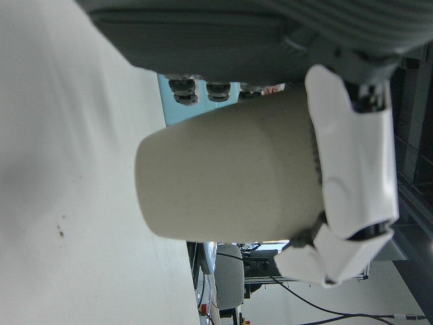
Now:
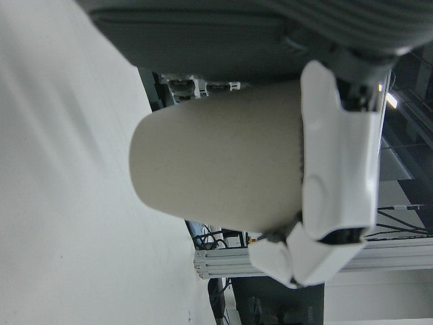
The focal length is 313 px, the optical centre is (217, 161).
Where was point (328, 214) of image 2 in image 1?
moved
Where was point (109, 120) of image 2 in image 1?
[161, 249]
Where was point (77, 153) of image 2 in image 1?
[144, 289]
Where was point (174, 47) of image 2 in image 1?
on the gripper
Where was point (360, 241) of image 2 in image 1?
on the gripper
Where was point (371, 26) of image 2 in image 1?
on the gripper
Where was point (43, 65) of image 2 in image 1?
[132, 225]
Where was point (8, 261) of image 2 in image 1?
out of view
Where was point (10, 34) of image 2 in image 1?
[120, 212]
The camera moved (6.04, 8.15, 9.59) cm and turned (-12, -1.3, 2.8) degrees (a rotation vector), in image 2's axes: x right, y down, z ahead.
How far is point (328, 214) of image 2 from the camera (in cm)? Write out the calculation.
Match in image 1: it moved, so can't triangulate
Estimated depth ≈ 7.9 cm
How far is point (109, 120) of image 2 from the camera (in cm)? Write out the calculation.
Match in image 1: (161, 249)
Lens distortion: small
Without the rotation = (161, 249) rotated by (12, 1.3, -2.8) degrees = (173, 183)
Disparity in x = 173 − 109 = 64 px
Pixels from centre = 173 − 217 = -44 px
Depth = (focal length × move right − pixels from centre × move ahead) / disparity = (313 × 6.04 − (-44) × 9.59) / 64 = (1890.52 − (-421.96)) / 64 = 2312.48 / 64 = 36.1 cm
